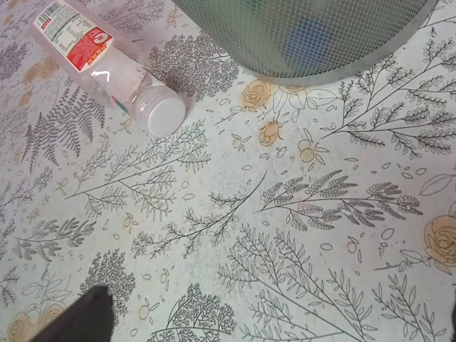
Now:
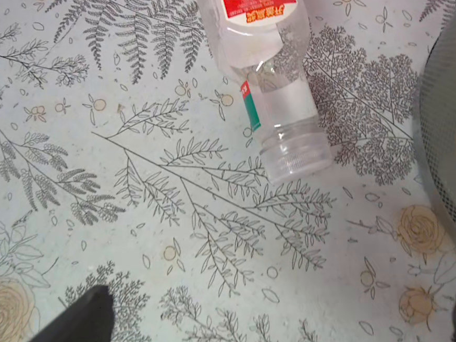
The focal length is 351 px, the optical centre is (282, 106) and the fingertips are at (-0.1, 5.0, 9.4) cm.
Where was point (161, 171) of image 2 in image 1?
[107, 186]
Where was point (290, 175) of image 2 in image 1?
[151, 119]
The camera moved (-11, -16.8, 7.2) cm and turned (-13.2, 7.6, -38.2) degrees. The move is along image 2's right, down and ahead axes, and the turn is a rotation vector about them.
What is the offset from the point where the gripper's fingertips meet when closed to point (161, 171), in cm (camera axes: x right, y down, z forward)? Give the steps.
In image 1: (107, 186)
Lens distortion: small
With the camera's turn undone = (107, 186) rotated by (13.2, -7.6, 38.2) degrees = (58, -40)
Disparity in y = -40 − 171 = -211 px
Pixels from centre = -40 − 106 = -146 px
Depth = (focal length × move down − pixels from centre × move ahead) ÷ disparity = (351 × (-16.8) − (-146) × 7.2) ÷ (-211) = (-5896.8 − (-1051.2)) ÷ (-211) = -4845.6 ÷ (-211) = 23.0 cm
Right of the camera ≈ -7.9 cm
Down from the camera ≈ 4.0 cm
From the fingertips = (right, down, depth) − fingertips = (-7.9, 4.0, 23.0) − (-0.1, 5.0, 9.4) = (-7.8, -1.0, 13.6) cm
If I closed now, would that point be between the fingertips? no
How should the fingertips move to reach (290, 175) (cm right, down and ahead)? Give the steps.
In image 1: (151, 119)
Lens distortion: small
With the camera's turn undone = (151, 119) rotated by (13.2, -7.6, 38.2) degrees = (141, -69)
Disparity in y = -69 − 175 = -244 px
Pixels from centre = -69 − 106 = -175 px
Depth = (focal length × move down − pixels from centre × move ahead) ÷ disparity = (351 × (-16.8) − (-175) × 7.2) ÷ (-244) = (-5896.8 − (-1260)) ÷ (-244) = -4636.8 ÷ (-244) = 19.0 cm
Right of the camera ≈ 0.4 cm
Down from the camera ≈ 3.5 cm
From the fingertips = (right, down, depth) − fingertips = (0.4, 3.5, 19.0) − (-0.1, 5.0, 9.4) = (0.5, -1.5, 9.6) cm
If I closed now, would that point be between the fingertips? no
